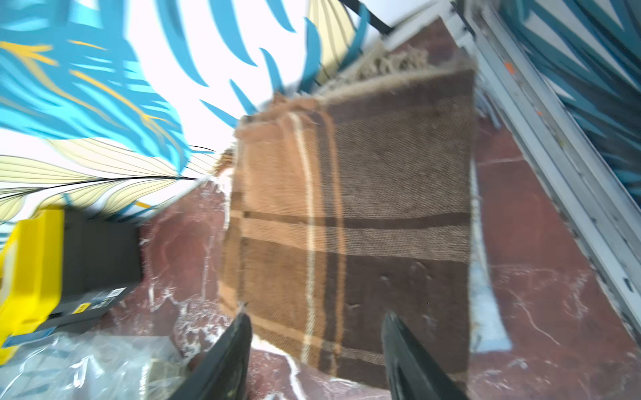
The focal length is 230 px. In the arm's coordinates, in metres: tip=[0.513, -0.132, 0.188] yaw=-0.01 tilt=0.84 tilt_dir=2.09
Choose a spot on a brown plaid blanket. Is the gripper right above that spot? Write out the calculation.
Brown plaid blanket: pixel (348, 236)
Where the gripper would land: (379, 291)
Offset right in the picture ≈ -0.023 m
Offset up in the picture ≈ 0.042 m
Picture right, in the arm's axes = (cos(yaw), sin(yaw)) = (cos(-0.01), sin(-0.01)) = (1.000, -0.010)
Picture up, in the arm's axes = (-sin(yaw), cos(yaw)) = (0.010, 1.000)
Move = offset right * picture right + offset up * picture up = -0.023 * (1.000, -0.010) + 0.042 * (0.010, 1.000) = (-0.023, 0.042) m
Goal = tip + move = (0.513, -0.132) + (-0.023, 0.042) = (0.490, -0.090) m
Length of the move = sqrt((-0.023)^2 + 0.042^2) = 0.048 m
Lined up (within 0.02 m)? 0.048 >= 0.02, so no
